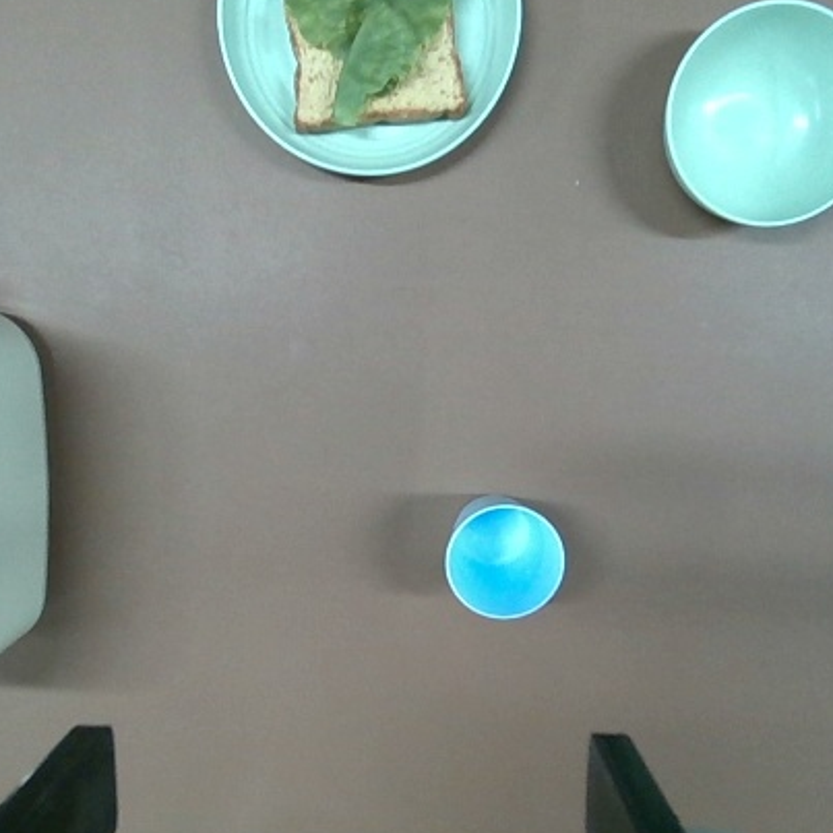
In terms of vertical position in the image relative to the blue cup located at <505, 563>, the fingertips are further down.
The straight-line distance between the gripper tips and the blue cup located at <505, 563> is 43.4 centimeters.
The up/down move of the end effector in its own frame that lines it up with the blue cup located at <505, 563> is 4.1 centimeters down.
